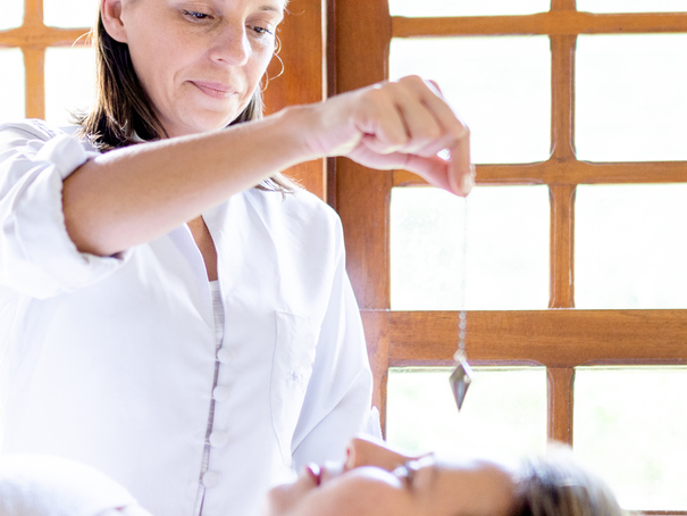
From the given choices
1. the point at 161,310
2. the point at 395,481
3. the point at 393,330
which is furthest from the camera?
the point at 393,330

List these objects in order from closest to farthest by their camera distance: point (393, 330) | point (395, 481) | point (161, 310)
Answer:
point (395, 481)
point (161, 310)
point (393, 330)

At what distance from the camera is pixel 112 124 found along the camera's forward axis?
1359mm

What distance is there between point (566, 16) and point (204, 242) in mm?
890

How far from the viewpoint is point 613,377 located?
192 centimetres

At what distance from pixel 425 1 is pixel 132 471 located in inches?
42.3

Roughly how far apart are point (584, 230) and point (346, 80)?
1.68 ft

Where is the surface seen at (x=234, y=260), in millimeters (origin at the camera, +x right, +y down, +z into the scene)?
(-147, 4, 1373)

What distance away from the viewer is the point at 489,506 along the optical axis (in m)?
1.05

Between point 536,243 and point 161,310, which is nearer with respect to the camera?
point 161,310

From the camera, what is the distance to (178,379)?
1277mm

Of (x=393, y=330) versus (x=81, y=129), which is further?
(x=393, y=330)

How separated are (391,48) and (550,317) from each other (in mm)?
566

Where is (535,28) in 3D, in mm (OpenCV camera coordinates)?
(346, -417, 1914)

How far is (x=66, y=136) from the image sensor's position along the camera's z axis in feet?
3.47

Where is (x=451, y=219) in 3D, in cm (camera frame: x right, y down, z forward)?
(20, -7, 193)

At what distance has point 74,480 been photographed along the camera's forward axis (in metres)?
1.00

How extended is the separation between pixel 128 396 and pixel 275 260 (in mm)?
289

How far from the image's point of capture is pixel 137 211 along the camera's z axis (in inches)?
39.5

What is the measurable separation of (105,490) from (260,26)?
2.16ft

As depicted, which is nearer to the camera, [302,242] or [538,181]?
[302,242]

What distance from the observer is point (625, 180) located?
6.29ft

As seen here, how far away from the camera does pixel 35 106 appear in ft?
6.23
